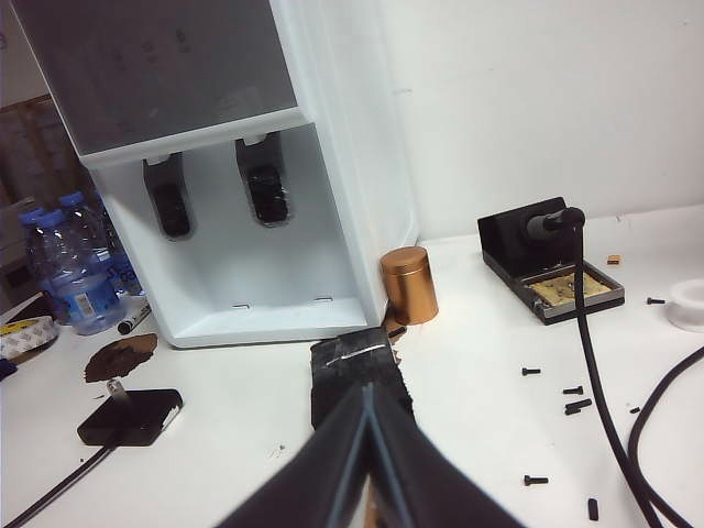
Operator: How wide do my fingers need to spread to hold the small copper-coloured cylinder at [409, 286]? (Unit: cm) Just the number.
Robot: 4.3
